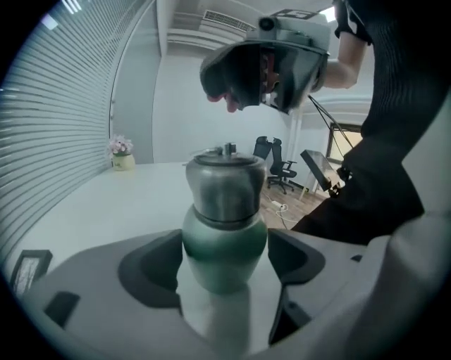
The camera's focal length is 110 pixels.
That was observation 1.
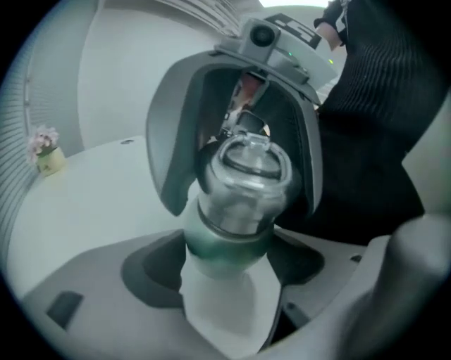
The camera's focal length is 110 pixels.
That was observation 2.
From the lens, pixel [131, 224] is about 13.3 centimeters away.
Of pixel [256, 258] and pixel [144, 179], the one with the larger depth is pixel [144, 179].
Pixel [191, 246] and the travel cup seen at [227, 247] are 2.4 centimeters apart.
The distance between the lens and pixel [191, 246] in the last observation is 5.8 centimeters.
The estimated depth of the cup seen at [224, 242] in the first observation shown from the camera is 6.0 centimeters.
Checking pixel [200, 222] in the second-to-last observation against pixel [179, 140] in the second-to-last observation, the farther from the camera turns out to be pixel [179, 140] in the second-to-last observation.
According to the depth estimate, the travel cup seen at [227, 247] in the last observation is 4.9 centimeters from the camera.
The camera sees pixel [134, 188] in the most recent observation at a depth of 19.5 centimeters.
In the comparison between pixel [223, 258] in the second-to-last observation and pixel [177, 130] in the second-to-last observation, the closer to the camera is pixel [223, 258] in the second-to-last observation.
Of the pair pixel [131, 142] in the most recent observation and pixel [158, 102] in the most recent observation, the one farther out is pixel [131, 142] in the most recent observation.
